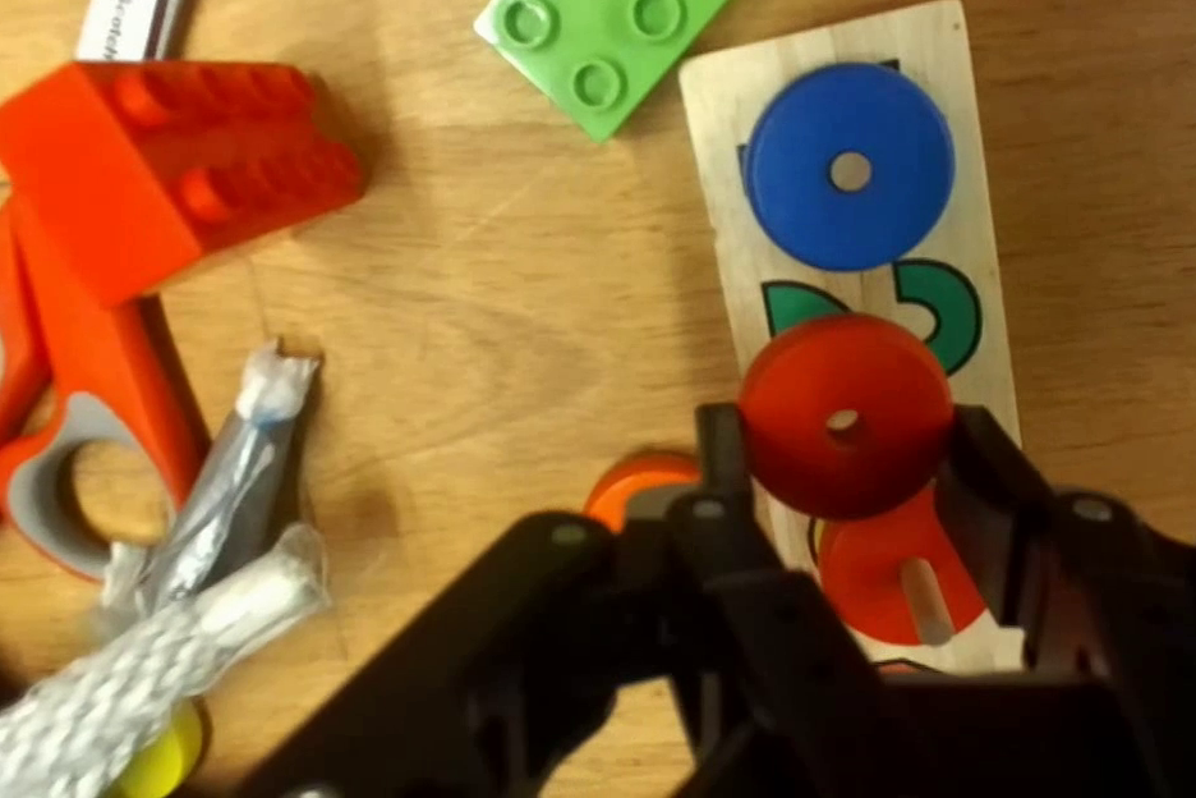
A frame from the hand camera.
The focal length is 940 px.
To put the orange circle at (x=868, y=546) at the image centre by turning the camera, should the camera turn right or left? right
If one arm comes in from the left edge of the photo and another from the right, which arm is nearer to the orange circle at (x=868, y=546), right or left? right
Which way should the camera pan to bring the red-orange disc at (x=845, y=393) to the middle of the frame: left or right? right
